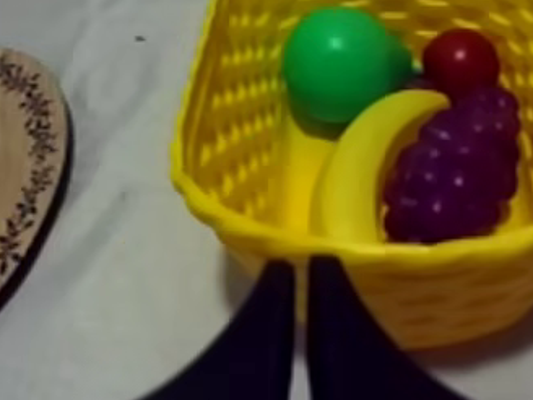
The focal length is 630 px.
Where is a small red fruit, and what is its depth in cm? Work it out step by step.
Pixel: (462, 60)
Endpoints: (425, 75), (495, 49)
Size in the image = √((495 − 425)² + (75 − 49)²) = 75 px
Real size ≈ 4.3 cm
Distance = focal length × real size / size in the image = 630 × 4.3 / 75 = 36.1 cm
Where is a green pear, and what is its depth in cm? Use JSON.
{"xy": [338, 64], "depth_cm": 33.6}
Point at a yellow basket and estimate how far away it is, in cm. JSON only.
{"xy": [476, 275], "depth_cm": 21.1}
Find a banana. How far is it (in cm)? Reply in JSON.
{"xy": [355, 161], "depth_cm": 31.2}
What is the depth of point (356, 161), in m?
0.312
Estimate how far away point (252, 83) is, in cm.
32.6
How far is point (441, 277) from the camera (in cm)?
21.0
